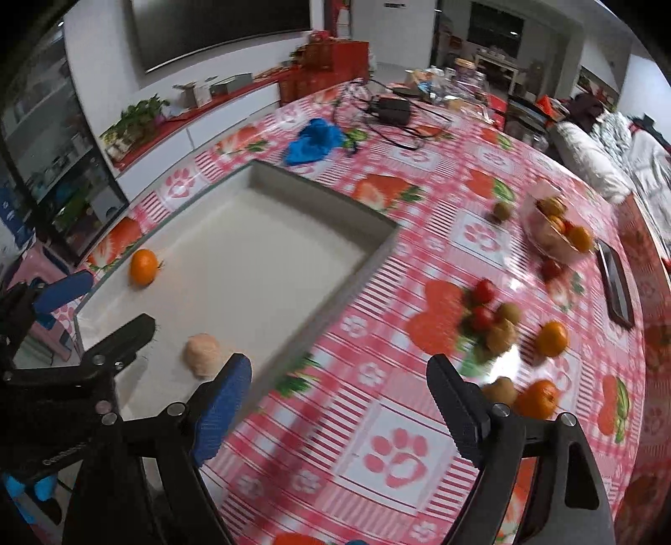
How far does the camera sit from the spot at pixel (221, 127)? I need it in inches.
55.3in
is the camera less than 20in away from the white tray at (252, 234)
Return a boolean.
true
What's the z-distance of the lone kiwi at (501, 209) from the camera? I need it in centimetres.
25.7cm
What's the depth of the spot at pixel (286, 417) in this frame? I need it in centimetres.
16.2cm
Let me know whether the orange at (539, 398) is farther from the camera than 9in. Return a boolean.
false
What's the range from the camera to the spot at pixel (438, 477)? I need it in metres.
0.136m
